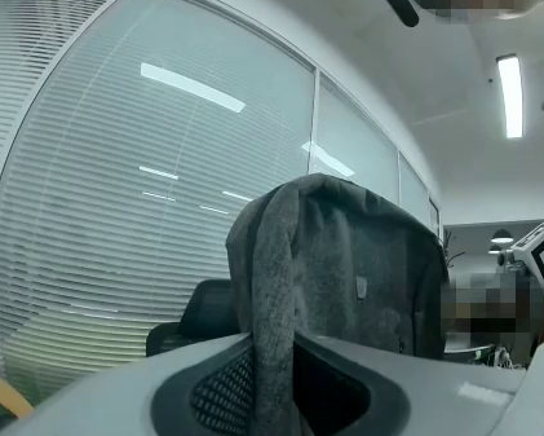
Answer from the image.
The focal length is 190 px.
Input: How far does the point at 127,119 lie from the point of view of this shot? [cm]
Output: about 49.8 centimetres
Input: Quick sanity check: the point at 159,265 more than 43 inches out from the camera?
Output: no
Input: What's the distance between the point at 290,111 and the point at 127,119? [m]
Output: about 0.694 metres
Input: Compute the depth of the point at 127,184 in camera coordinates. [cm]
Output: about 48.9 centimetres
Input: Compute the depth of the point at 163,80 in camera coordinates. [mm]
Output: about 571 millimetres
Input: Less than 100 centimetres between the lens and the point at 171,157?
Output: yes
